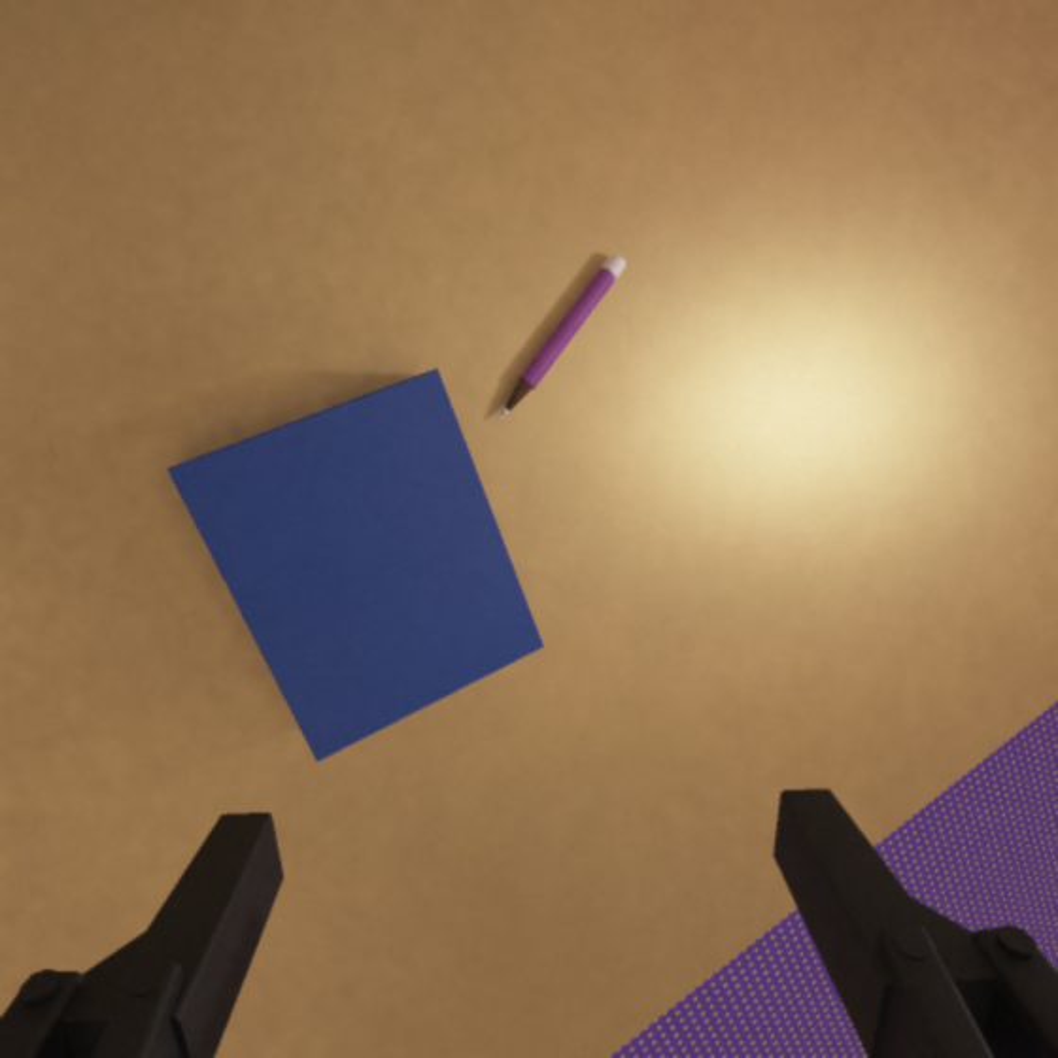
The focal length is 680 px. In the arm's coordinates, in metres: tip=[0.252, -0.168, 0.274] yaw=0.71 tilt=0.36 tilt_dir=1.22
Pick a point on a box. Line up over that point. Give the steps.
Box: at (363, 560)
Spot straight below the gripper: (372, 572)
Error right in the image ~ -0.004 m
Error up in the image ~ 0.007 m
Image right, in the arm's axes = (cos(yaw), sin(yaw)) = (cos(0.71), sin(0.71)) = (0.758, 0.652)
Image up, in the arm's axes = (-sin(yaw), cos(yaw)) = (-0.652, 0.758)
Move = error right * image right + error up * image up = -0.004 * (0.758, 0.652) + 0.007 * (-0.652, 0.758) = (-0.008, 0.003) m
Goal = tip + move = (0.252, -0.168) + (-0.008, 0.003) = (0.244, -0.165) m
Distance to move = sqrt((-0.008)**2 + 0.003**2) = 0.009 m
Lined up before the move (within 0.02 m)? 0.009 < 0.02, so yes
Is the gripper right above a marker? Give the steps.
Marker: at (565, 329)
Spot straight below the gripper: (372, 572)
Error right in the image ~ 0.133 m
Error up in the image ~ 0.133 m
Image right, in the arm's axes = (cos(yaw), sin(yaw)) = (cos(0.71), sin(0.71)) = (0.758, 0.652)
Image up, in the arm's axes = (-sin(yaw), cos(yaw)) = (-0.652, 0.758)
Move = error right * image right + error up * image up = 0.133 * (0.758, 0.652) + 0.133 * (-0.652, 0.758) = (0.014, 0.188) m
Goal = tip + move = (0.252, -0.168) + (0.014, 0.188) = (0.266, 0.020) m
Distance to move = sqrt(0.014**2 + 0.188**2) = 0.189 m
Lined up (within 0.02 m)? 0.189 >= 0.02, so no
